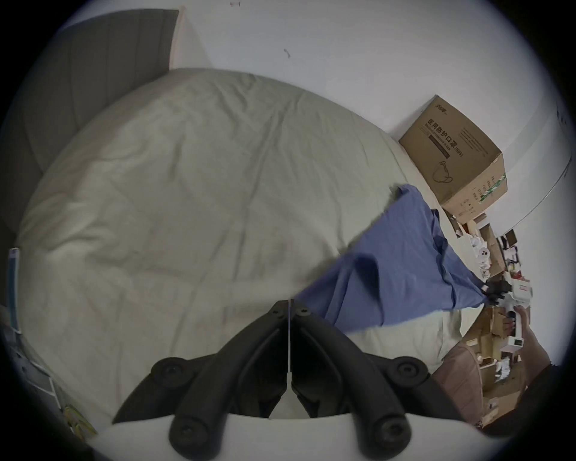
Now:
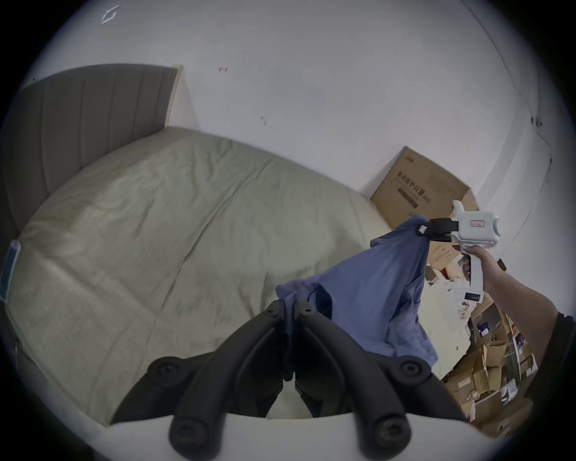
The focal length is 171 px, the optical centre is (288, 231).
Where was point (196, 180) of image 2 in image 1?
[230, 111]
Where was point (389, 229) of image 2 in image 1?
[420, 174]
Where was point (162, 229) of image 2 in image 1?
[206, 166]
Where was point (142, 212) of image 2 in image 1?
[171, 150]
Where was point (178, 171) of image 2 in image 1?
[204, 104]
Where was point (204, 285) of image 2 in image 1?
[283, 231]
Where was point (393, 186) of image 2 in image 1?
[423, 132]
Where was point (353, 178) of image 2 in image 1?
[383, 118]
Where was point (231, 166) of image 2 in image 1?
[264, 97]
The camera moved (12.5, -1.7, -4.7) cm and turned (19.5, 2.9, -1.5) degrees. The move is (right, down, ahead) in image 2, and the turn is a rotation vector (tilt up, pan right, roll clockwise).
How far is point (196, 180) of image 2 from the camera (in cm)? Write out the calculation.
Same point in image 1: (230, 111)
Lens distortion: too large to triangulate
Depth by eye ~ 45.7 cm
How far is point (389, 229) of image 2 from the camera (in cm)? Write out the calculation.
Same point in image 1: (420, 174)
Lens distortion: too large to triangulate
Depth by eye ~ 90.6 cm
